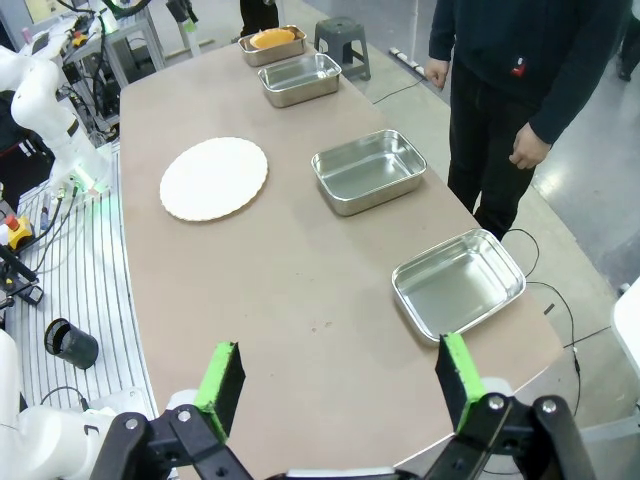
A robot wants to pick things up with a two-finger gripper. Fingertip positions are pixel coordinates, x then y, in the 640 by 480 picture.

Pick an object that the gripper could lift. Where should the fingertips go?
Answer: [[426, 248], [446, 270]]

